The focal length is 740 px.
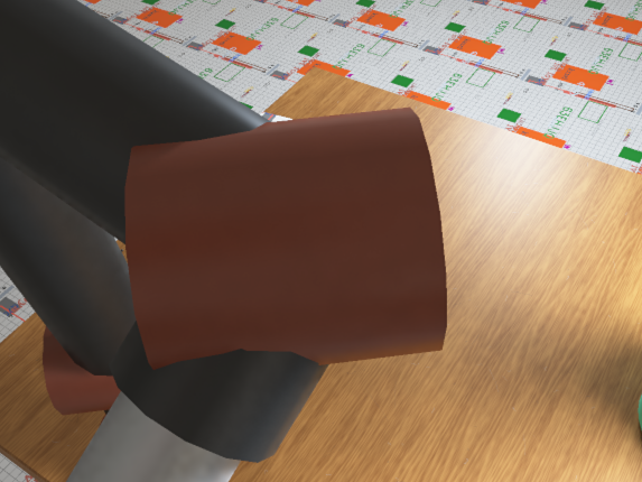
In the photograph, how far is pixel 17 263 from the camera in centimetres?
45.4

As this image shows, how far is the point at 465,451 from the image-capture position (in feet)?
2.36

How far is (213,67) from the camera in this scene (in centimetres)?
245.5

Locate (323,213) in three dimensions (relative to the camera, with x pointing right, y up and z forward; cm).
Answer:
(0.1, 0.9, 23.3)

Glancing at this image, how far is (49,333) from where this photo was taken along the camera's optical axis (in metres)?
0.59

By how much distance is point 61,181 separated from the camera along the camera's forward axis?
27.3 cm

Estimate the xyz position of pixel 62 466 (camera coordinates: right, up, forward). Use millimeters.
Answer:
(-251, -219, 744)

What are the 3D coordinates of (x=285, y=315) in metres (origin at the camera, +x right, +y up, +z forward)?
(-0.011, -0.024, 0.239)

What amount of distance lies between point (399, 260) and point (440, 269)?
0.01m

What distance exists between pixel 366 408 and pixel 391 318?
536 millimetres

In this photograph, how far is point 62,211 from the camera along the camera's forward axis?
0.44 m

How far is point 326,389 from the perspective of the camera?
77.8 cm

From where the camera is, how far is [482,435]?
0.73 meters

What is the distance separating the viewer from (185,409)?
24.8 cm
